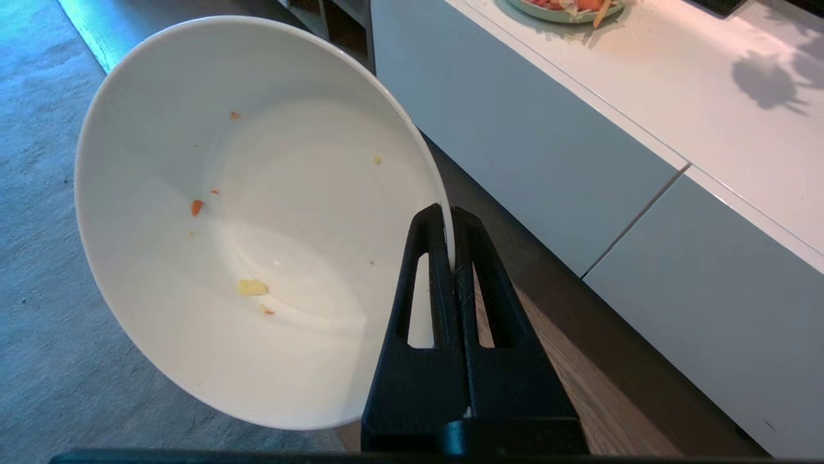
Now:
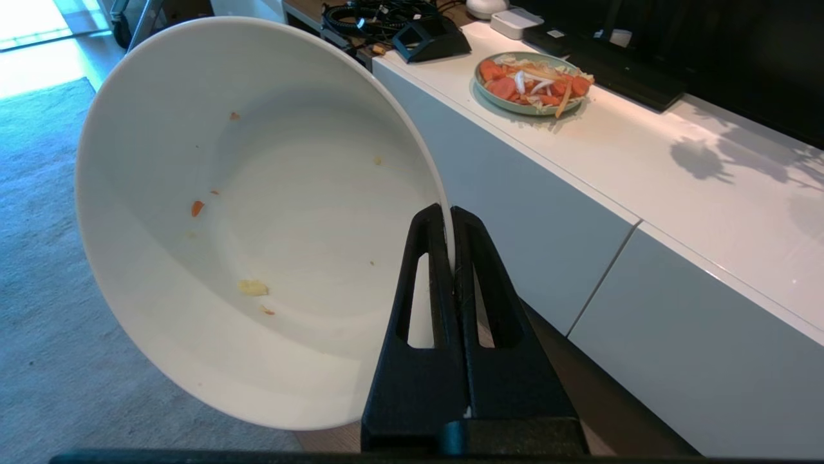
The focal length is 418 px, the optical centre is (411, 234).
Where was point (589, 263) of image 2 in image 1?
[618, 207]
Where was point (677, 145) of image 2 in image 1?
[741, 62]
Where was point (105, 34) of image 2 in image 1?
out of view
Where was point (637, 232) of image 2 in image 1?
[682, 178]
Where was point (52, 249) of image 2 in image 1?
[27, 178]
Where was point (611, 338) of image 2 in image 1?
[633, 286]
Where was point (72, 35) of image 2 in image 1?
out of view
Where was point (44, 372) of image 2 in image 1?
[38, 310]
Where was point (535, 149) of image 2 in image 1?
[566, 69]
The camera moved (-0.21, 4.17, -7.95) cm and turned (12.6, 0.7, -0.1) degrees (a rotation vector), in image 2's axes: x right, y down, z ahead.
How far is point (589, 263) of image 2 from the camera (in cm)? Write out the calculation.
In image 1: (618, 207)
Lens distortion: small
Corrected for the turn = (618, 207) rotated by (-12.6, -0.7, 0.1) degrees = (614, 300)
Parallax in y = 300 - 263 = 37 px
Pixels from centre = 300 - 234 = 66 px
Depth = (focal length * move down - pixels from centre * move ahead) / parallax = (418 * 4.17 - 66 * (-7.95)) / 37 = (1743.06 - (-524.7)) / 37 = 2267.76 / 37 = 61.3 cm
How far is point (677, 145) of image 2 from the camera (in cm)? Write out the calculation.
In image 1: (741, 62)
Lens distortion: small
Corrected for the turn = (741, 62) rotated by (-12.6, -0.7, 0.1) degrees = (713, 164)
Parallax in x = 713 - 677 = 36 px
Pixels from centre = 713 - 411 = 302 px
Depth = (focal length * move right - pixels from centre * move ahead) / parallax = (418 * (-0.21) - 302 * (-7.95)) / 36 = (-87.78 - (-2400.9)) / 36 = 2313.12 / 36 = 64.3 cm
